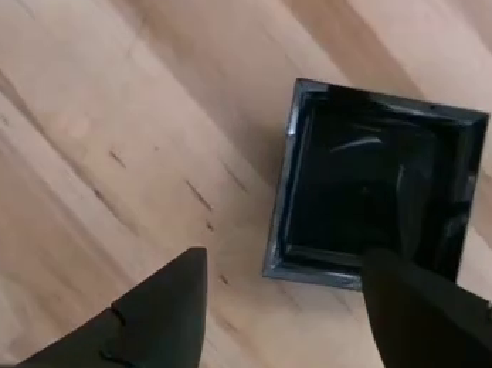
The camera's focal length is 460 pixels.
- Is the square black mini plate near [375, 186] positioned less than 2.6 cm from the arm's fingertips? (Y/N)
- N
